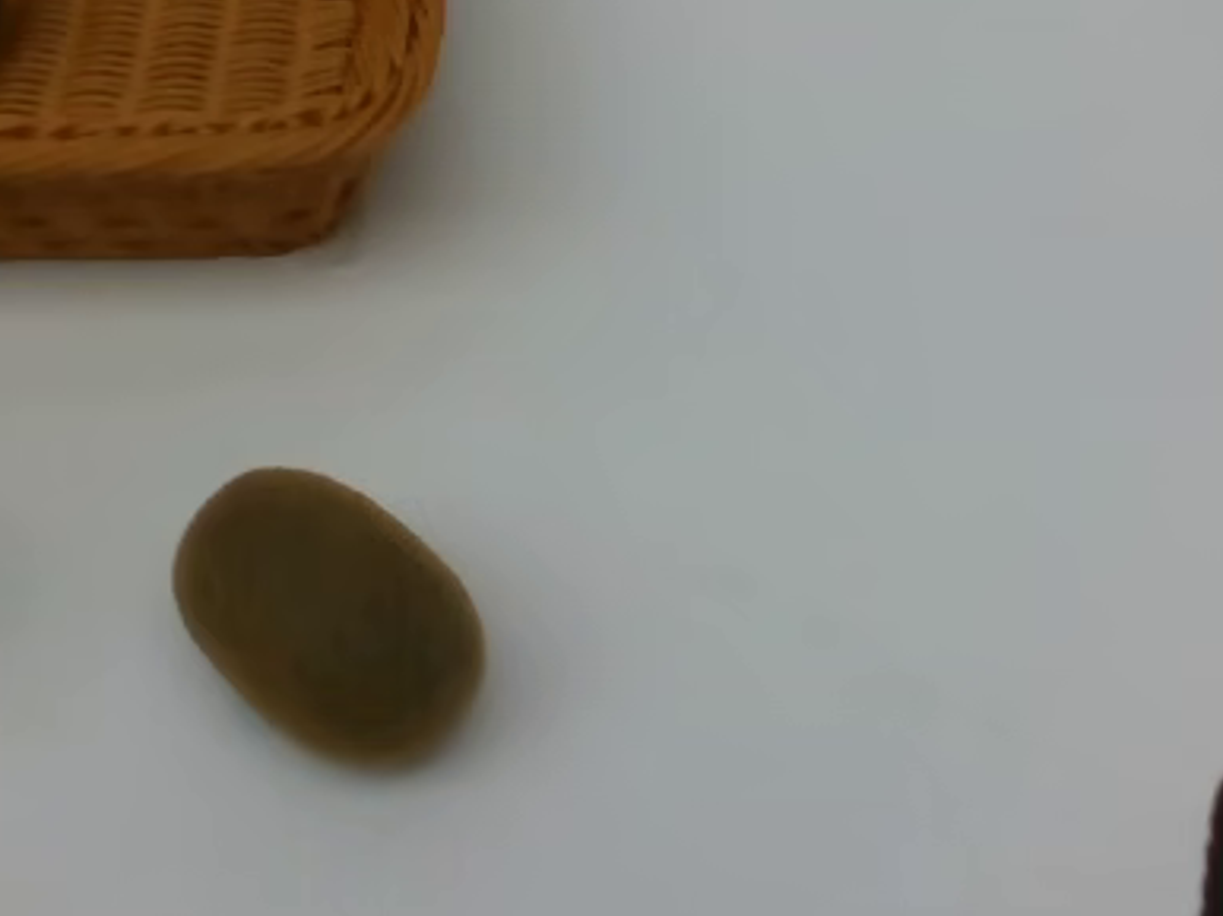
> Judging by the image, how wide do you think the brown fruit seen at (331, 616) is? Report lengths in mm.
roughly 53 millimeters
> What's the span of the brown fruit seen at (331, 616) along its longest direction? Report lengths in mm.
82 millimeters.
> How far apart are the brown fruit seen at (331, 616) and the basket seen at (160, 45) in real space, point to point? Report lengths in mm.
My estimate is 282 millimeters.
> Estimate the camera's range to the brown fruit seen at (331, 616). Report lengths in mm.
The brown fruit seen at (331, 616) sits about 426 millimeters away.
